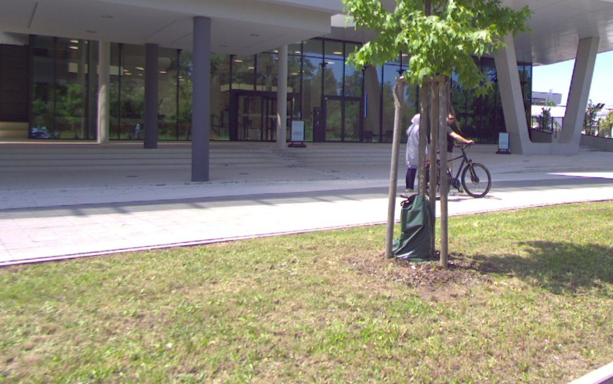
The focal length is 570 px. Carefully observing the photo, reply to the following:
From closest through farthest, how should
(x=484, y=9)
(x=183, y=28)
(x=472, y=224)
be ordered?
(x=484, y=9) → (x=472, y=224) → (x=183, y=28)

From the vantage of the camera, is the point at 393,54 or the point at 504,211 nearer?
the point at 393,54

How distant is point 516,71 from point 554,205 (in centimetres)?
2051

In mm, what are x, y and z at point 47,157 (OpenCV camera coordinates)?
(-7834, -1083, 18408)

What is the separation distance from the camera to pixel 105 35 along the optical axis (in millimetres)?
18571

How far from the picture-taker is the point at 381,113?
3405 centimetres

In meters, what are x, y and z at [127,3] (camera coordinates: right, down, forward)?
(-4.30, -4.40, 13.99)

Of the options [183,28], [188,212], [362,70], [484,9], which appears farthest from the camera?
[183,28]

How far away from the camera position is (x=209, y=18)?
1516cm

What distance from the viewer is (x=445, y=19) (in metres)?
4.79

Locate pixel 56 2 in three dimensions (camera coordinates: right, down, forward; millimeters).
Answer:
(-5951, -4380, 14060)

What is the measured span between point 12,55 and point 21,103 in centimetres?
233

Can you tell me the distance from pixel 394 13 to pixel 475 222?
12.7 feet

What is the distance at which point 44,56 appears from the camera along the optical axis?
3188 cm

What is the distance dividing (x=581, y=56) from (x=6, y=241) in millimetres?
32495

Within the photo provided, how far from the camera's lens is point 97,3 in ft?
45.6

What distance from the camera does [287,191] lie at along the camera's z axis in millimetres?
12230

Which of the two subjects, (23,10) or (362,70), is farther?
(23,10)

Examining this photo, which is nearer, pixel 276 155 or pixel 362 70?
pixel 362 70

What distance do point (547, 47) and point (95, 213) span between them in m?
32.8

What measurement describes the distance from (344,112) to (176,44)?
1437 cm

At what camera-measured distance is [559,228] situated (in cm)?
763

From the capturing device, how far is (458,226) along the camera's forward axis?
7732 millimetres
